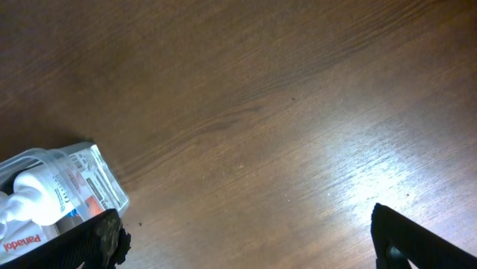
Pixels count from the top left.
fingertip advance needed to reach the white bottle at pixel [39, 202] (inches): 4.7
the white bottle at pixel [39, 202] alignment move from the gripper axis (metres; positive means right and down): -0.202, 0.094
